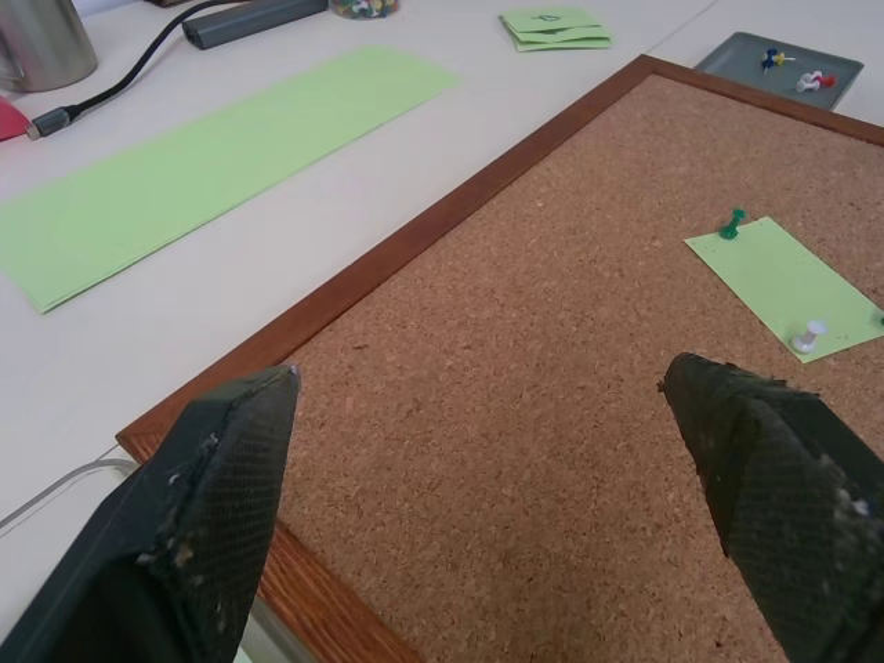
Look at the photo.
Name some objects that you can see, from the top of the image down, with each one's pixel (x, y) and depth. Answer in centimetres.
1. green paper note: [587, 32]; 43.0 cm
2. metal mug: [44, 44]; 35.7 cm
3. gray tray: [738, 58]; 38.4 cm
4. white push pin: [807, 82]; 35.8 cm
5. green push pin: [729, 231]; 25.1 cm
6. long green paper strip: [62, 238]; 27.2 cm
7. green paper note: [783, 283]; 23.4 cm
8. white push pin: [804, 343]; 20.8 cm
9. cork board: [488, 462]; 18.2 cm

